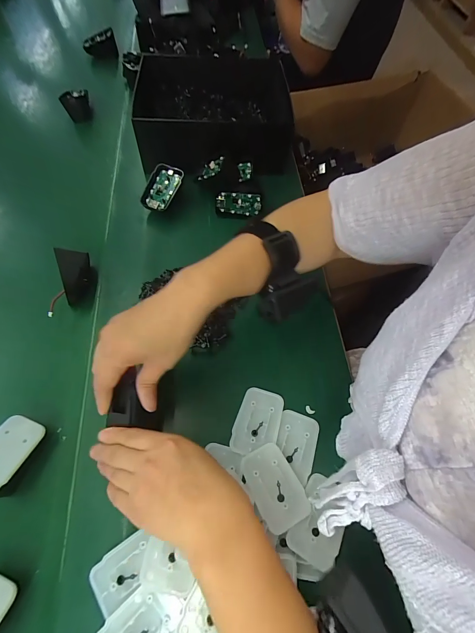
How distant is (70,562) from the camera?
0.886ft

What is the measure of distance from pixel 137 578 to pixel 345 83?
3.366 feet

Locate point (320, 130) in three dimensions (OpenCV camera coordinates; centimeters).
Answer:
(22.9, -51.3, 85.3)

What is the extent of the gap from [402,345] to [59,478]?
1.099 ft

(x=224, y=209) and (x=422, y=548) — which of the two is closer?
(x=422, y=548)

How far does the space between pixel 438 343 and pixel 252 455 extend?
0.204 meters

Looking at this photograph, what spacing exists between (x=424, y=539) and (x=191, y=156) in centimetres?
48.8

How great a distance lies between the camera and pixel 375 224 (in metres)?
0.274

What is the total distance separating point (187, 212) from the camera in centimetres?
45.0

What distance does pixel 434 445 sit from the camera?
0.561 ft

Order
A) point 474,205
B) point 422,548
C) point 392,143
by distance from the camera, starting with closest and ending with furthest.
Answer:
point 422,548 < point 474,205 < point 392,143

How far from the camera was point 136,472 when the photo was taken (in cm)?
24.0

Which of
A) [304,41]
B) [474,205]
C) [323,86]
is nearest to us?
[474,205]

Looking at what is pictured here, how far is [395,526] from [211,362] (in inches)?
9.48

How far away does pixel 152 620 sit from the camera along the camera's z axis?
24.3cm

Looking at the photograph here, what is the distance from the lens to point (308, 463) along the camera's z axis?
0.312m

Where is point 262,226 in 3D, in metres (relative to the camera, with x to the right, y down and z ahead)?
(0.024, -0.087, 0.301)

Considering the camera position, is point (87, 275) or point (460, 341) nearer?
point (460, 341)

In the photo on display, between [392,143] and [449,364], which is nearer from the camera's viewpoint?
[449,364]

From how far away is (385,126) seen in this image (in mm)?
875

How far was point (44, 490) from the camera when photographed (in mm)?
300

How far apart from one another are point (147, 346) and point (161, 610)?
21.0cm

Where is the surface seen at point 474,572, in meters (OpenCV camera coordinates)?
(0.100, 0.108, 0.130)
